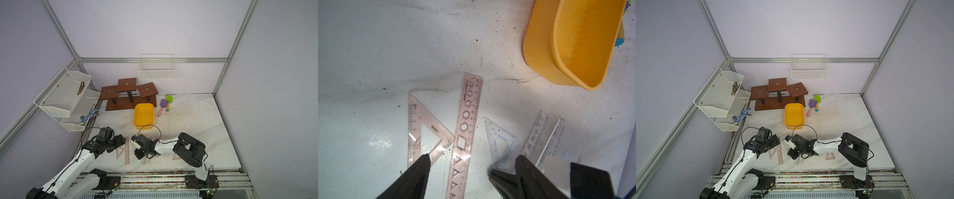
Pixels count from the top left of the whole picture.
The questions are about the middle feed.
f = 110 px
For this frame, decide whether the end effector is aligned with the rulers near <467, 120> to within 5 centimetres. Return a boolean. True
How far sideways must you move the gripper to be aligned with the storage box near <538, 51>? Roughly is fine. Tell me briefly. 10 centimetres right or so.
Relative to the claw's center line in the wrist camera, how far up or down is the storage box near <538, 51>? Roughly is fine. Tell me briefly. Moving 7 centimetres up aligns it.
how far do I still have to push forward to be even with the storage box near <538, 51>
Roughly is fine. Tell me briefly. About 12 centimetres along the axis.
